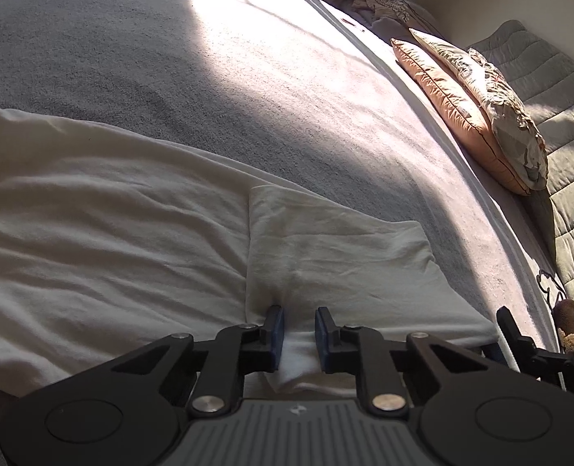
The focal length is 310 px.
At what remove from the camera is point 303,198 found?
203mm

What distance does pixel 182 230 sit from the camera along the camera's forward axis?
151 millimetres

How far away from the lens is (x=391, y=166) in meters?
0.347

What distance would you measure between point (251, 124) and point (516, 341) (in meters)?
0.259

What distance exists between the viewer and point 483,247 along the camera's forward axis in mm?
391

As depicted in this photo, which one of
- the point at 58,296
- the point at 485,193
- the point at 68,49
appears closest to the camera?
the point at 58,296

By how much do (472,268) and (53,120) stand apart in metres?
0.427

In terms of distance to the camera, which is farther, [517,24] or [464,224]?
[517,24]

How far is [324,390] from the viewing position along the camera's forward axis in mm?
136

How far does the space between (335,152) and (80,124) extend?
228 mm

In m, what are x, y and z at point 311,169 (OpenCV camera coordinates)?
(0.020, -0.053, 0.252)

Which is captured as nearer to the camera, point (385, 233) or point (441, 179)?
point (385, 233)

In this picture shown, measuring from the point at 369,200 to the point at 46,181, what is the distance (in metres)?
0.253

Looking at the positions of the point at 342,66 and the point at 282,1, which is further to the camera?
the point at 282,1

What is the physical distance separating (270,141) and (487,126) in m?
0.671

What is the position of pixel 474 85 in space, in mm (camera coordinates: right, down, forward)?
(512, -412, 659)

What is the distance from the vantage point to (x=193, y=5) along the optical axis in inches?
13.47

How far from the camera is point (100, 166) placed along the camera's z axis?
0.138 meters

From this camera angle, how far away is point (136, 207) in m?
0.140

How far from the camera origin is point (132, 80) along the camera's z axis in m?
0.192

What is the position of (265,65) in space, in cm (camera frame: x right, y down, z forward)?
(-2.7, -19.8, 32.3)

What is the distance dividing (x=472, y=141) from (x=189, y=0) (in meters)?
0.704

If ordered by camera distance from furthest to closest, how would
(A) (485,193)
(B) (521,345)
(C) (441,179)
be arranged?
(A) (485,193) > (C) (441,179) > (B) (521,345)
